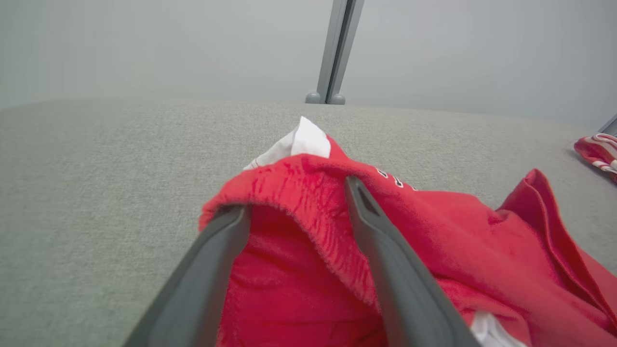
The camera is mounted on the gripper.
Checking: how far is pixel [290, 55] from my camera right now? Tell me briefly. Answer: About 557 mm from the camera.
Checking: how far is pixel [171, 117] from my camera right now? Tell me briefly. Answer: About 272 mm from the camera.
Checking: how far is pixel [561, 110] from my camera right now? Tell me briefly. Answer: About 742 mm from the camera.
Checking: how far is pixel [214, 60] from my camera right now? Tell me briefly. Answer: About 544 mm from the camera.
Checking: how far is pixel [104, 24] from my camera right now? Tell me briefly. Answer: About 469 mm from the camera.
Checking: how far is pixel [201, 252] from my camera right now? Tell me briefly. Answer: About 67 mm from the camera.
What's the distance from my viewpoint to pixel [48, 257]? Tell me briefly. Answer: Roughly 140 mm from the viewpoint.
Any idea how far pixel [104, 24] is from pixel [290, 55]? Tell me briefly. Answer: Roughly 393 mm in a straight line.
